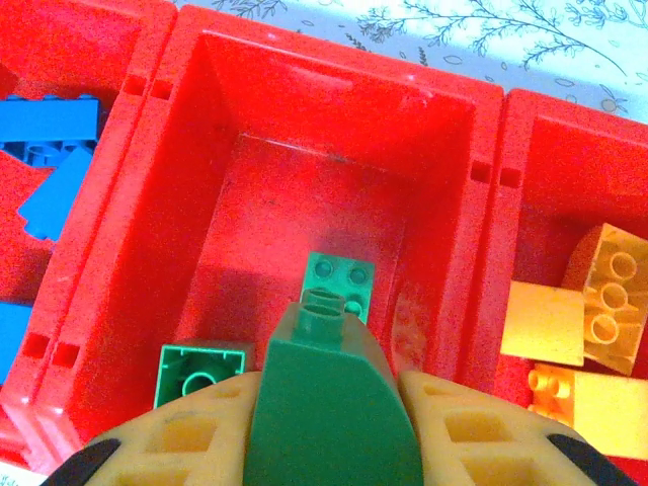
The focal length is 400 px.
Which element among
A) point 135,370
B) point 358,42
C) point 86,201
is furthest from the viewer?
point 358,42

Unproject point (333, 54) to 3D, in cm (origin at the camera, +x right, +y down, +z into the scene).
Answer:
(0.2, -6.6, 13.9)

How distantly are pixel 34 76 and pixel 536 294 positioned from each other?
265mm

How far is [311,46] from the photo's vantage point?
0.138 metres

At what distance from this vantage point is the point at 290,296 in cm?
19.7

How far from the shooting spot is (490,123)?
5.40 inches

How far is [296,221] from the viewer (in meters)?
0.204

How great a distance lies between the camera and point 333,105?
0.162m

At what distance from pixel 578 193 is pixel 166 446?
0.193 m

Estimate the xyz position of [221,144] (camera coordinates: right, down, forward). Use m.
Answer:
(-0.050, -0.047, 0.188)

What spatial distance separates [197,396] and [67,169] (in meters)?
0.142

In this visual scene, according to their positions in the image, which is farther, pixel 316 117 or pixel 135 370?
pixel 316 117

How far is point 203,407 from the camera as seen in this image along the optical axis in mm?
73

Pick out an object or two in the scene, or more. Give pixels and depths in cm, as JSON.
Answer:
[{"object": "green block", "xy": [330, 400], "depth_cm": 6.7}]

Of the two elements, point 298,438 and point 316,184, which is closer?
point 298,438

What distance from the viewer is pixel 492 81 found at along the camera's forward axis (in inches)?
8.98

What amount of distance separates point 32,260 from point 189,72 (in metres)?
0.132

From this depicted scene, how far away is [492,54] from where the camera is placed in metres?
0.232
